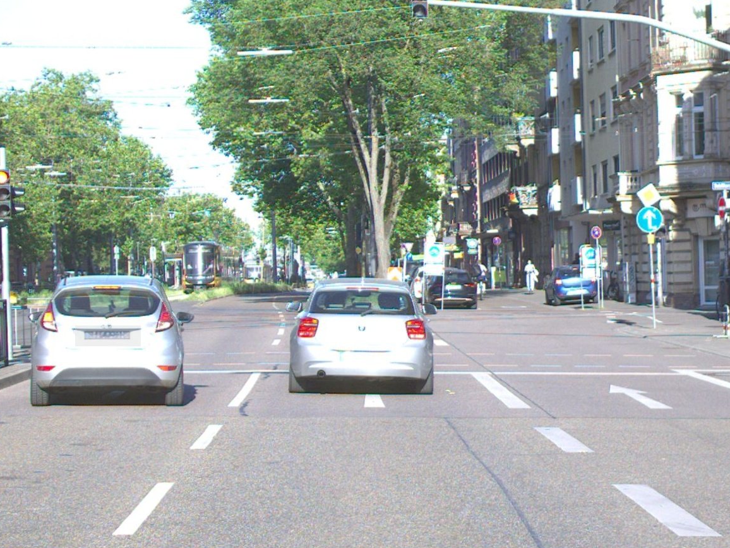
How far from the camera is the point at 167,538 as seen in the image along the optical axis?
12.2m

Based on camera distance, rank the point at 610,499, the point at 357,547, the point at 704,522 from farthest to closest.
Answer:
the point at 610,499 → the point at 704,522 → the point at 357,547

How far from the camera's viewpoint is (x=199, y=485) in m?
15.2

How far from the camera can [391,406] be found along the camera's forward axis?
23.9m

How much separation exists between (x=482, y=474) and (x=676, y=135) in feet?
196

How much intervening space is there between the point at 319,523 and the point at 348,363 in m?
13.0

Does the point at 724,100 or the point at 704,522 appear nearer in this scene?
the point at 704,522

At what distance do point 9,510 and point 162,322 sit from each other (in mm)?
10017

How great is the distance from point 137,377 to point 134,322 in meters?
0.60

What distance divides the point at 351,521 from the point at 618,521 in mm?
1613

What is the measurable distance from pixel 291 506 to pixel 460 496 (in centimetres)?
132

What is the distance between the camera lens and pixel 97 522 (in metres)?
12.9

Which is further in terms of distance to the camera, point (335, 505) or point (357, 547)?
point (335, 505)

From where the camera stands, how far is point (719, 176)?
2744 inches

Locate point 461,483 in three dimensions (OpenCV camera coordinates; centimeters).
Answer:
(68, 147, 1526)

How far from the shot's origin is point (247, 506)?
13833 millimetres

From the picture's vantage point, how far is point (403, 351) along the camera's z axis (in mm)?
25808

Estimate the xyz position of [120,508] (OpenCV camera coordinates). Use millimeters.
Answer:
(-1549, 1472, 13708)

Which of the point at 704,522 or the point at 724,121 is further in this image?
the point at 724,121

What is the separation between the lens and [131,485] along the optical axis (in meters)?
15.1

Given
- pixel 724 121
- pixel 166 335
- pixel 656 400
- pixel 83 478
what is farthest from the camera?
pixel 724 121

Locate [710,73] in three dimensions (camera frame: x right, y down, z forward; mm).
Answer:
(11179, -6438, 69904)

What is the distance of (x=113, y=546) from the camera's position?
11838 mm
